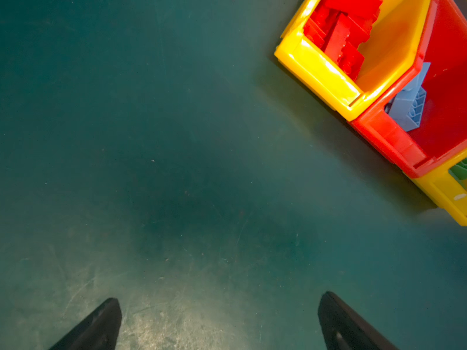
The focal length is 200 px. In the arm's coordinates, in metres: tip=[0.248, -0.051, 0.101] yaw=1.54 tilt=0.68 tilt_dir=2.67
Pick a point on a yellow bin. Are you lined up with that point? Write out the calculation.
Yellow bin: at (390, 49)
Going straight down, the gripper lands at: (183, 256)
Offset right in the picture ≈ 0.224 m
Offset up in the picture ≈ 0.210 m
Picture right, in the arm's axes = (cos(yaw), sin(yaw)) = (cos(1.54), sin(1.54)) = (0.031, 1.000)
Picture up, in the arm's axes = (-sin(yaw), cos(yaw)) = (-1.000, 0.031)
Move = offset right * picture right + offset up * picture up = 0.224 * (0.031, 1.000) + 0.210 * (-1.000, 0.031) = (-0.203, 0.231) m
Target = tip + move = (0.248, -0.051) + (-0.203, 0.231) = (0.045, 0.180) m
Length of the move = sqrt((-0.203)^2 + 0.231^2) = 0.308 m
Lined up (within 0.02 m)? 0.308 >= 0.02, so no
